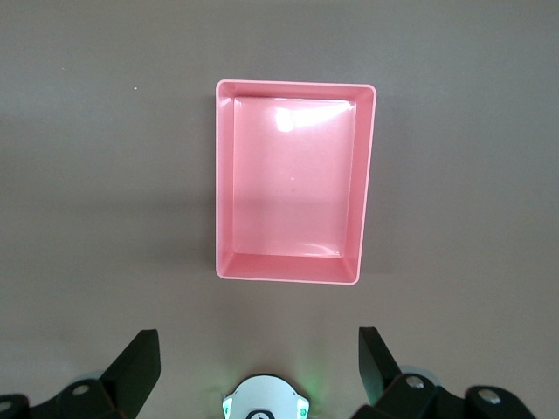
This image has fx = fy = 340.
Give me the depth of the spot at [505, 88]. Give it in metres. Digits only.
0.583
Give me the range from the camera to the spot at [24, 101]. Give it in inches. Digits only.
24.4
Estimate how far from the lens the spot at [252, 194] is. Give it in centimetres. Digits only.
64.3
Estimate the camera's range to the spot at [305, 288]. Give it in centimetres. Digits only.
67.9
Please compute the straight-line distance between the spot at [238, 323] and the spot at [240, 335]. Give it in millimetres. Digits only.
29
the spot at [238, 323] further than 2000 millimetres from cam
No
